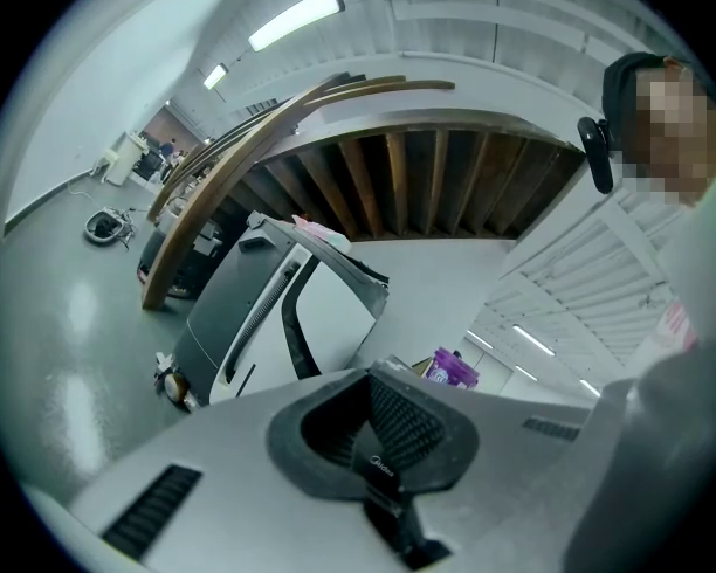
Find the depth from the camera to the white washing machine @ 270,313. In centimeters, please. Estimated at 55.3 cm.
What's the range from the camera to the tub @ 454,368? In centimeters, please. Somewhere near 45.1 cm.
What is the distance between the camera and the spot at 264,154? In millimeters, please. That's 964 mm.
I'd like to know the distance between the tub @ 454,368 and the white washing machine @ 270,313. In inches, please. Straight line: 23.6 in.
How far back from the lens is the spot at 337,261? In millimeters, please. The camera is 607 mm from the spot at 337,261.
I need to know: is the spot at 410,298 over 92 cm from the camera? Yep.
